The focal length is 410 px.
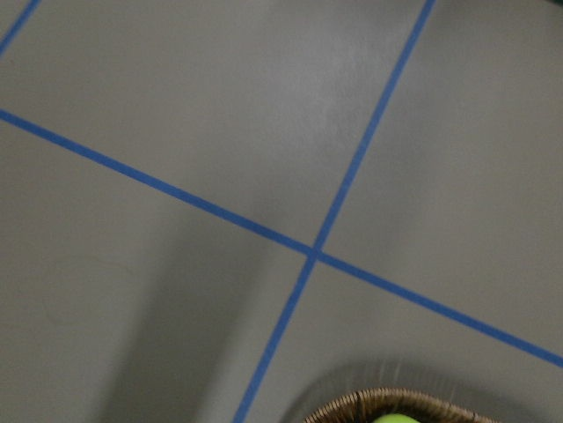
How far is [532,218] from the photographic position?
15.44 inches

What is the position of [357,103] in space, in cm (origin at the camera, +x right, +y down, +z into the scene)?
(7.5, -10.5, 40.1)

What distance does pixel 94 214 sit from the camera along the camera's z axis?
0.370m

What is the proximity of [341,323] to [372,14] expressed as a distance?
0.310 m

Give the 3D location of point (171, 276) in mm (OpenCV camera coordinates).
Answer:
(-99, 60, 365)

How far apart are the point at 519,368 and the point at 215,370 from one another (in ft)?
0.905

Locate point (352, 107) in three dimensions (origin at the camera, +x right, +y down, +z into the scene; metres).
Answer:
(0.069, -0.100, 0.400)

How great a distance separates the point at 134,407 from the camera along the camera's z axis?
0.347 meters

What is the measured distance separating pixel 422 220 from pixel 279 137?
158 mm

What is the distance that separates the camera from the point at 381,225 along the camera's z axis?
383 mm

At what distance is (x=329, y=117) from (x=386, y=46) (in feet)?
0.321

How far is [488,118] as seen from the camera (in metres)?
0.406

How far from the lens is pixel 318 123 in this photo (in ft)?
1.296

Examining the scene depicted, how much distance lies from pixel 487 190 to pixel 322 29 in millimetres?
229

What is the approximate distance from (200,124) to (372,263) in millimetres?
209

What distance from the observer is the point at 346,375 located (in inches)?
14.14

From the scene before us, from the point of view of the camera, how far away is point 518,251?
38.6 centimetres

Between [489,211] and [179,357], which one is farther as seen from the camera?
[489,211]

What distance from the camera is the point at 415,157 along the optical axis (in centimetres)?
39.5

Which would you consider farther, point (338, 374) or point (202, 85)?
point (202, 85)
